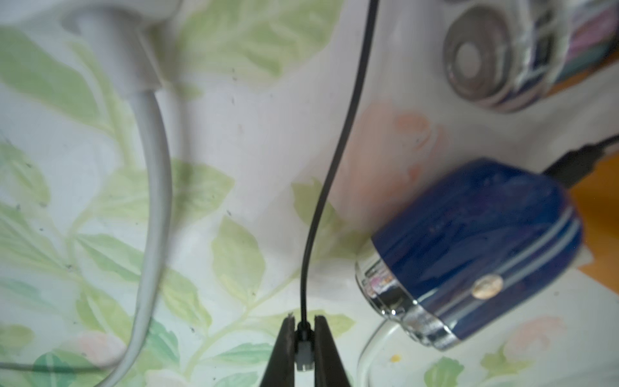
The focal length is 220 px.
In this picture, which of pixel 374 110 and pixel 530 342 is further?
pixel 530 342

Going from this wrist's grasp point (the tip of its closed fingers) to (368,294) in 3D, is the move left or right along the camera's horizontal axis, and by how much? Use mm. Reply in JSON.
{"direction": "right", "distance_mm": 24}

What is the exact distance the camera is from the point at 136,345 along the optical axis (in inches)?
5.38

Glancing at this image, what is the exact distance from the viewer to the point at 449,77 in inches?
2.56

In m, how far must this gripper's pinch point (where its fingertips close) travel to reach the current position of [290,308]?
0.03

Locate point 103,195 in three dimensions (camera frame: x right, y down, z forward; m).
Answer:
(-0.086, -0.003, 0.092)

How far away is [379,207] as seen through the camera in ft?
0.32

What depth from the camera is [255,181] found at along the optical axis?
9.2 cm

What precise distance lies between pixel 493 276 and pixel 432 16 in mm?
80

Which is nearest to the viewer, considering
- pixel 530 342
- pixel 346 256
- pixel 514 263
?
pixel 514 263

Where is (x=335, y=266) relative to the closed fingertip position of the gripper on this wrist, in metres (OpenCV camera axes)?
(0.016, -0.019, 0.018)

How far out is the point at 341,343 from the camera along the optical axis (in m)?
0.14

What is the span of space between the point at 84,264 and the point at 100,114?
75 mm

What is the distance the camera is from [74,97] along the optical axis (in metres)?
0.08

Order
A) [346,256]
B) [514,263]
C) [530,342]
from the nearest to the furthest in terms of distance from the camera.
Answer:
[514,263] < [346,256] < [530,342]

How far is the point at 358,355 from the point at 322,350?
0.319ft

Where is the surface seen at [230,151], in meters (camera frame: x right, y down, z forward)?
(-0.029, -0.019, 0.086)

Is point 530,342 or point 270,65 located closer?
point 270,65

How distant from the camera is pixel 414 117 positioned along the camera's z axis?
0.266ft

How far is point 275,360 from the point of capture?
0.226ft

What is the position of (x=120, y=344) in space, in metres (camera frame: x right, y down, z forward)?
(-0.117, 0.084, 0.137)

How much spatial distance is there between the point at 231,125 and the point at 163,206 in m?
0.05

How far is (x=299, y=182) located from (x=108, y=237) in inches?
3.67

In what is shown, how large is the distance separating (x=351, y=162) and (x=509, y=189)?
52mm

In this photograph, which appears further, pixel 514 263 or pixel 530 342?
pixel 530 342

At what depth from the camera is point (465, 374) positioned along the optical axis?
0.16 meters

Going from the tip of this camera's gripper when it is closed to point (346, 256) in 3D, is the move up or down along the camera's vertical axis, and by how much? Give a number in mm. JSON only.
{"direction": "up", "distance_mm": 25}
